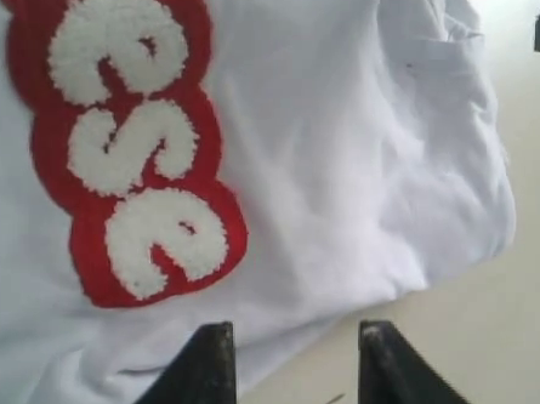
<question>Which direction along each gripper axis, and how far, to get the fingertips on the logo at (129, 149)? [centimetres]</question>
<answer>5.9 cm left, 1.6 cm up and 10.6 cm forward</answer>
